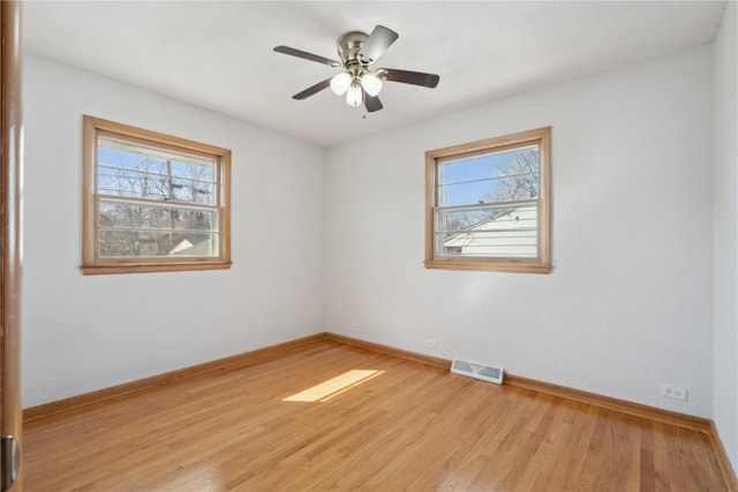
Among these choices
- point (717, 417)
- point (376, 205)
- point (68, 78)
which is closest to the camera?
point (717, 417)

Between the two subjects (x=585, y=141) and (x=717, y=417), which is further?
(x=585, y=141)

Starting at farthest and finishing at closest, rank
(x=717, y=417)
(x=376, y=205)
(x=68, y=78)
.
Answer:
(x=376, y=205), (x=68, y=78), (x=717, y=417)

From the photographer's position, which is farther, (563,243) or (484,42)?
(563,243)

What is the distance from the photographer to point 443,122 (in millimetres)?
3760

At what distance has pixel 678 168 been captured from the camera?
2523 mm

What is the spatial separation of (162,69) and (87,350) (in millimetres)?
2362

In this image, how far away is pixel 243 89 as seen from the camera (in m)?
3.11

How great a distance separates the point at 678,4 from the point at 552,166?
1.26 metres

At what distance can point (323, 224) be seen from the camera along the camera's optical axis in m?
4.94

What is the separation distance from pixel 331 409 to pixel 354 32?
108 inches

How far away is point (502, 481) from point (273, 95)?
11.3 ft

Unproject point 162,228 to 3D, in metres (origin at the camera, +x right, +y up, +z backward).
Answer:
(-2.02, 0.17, -3.36)

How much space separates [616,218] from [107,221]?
4.27 meters

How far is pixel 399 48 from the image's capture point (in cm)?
248

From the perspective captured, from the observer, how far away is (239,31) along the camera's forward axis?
7.57ft

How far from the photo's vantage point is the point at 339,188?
475 cm

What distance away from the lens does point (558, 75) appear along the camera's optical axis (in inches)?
113

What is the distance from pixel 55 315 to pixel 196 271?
1113 mm

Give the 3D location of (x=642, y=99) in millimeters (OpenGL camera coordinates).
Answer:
(2111, 1129, -2660)

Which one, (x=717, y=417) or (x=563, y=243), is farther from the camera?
(x=563, y=243)

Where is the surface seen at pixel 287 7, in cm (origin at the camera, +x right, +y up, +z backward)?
(-49, 144, -208)

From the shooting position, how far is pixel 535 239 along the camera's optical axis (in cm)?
323
